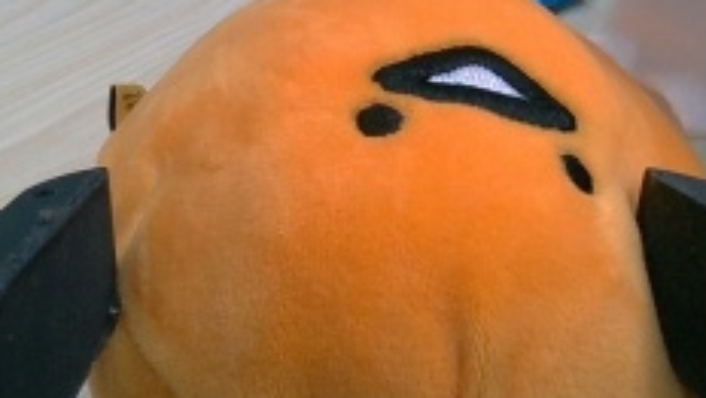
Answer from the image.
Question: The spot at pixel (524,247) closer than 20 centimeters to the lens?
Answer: yep

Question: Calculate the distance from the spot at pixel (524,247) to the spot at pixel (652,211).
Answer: 2.4 centimeters

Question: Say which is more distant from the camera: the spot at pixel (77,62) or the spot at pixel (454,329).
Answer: the spot at pixel (77,62)

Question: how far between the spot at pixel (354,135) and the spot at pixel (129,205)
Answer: 3.6 centimeters

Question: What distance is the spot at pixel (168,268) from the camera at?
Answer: 8.6 centimeters

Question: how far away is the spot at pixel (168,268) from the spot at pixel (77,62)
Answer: 21.6 centimeters

